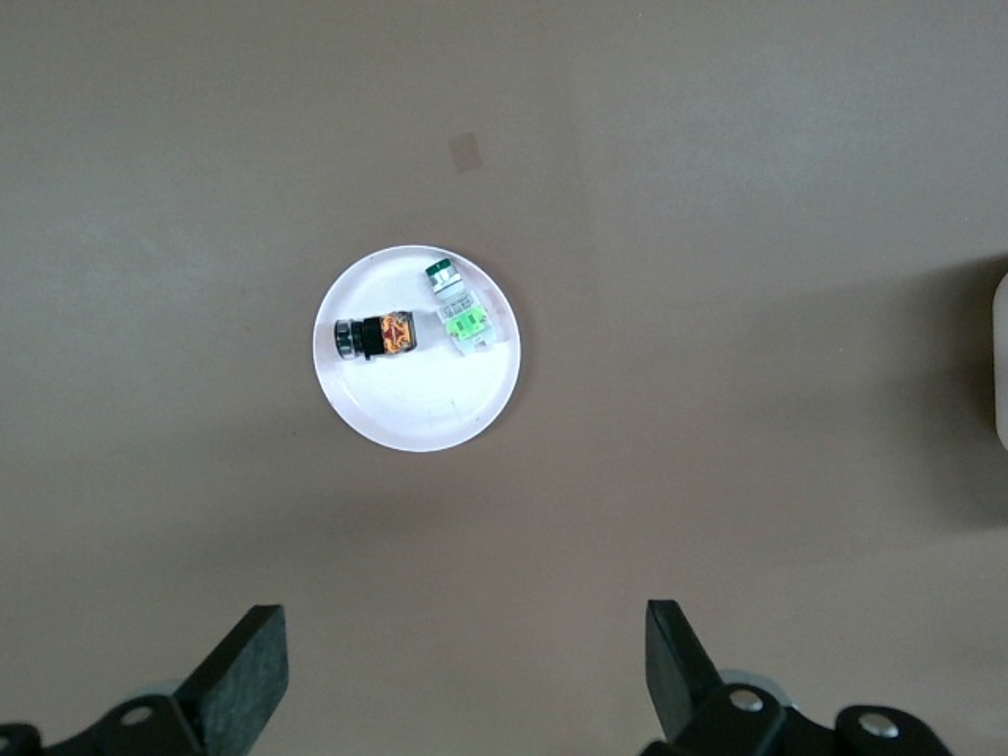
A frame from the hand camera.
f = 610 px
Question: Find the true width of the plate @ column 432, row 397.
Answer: 186 mm, roughly.

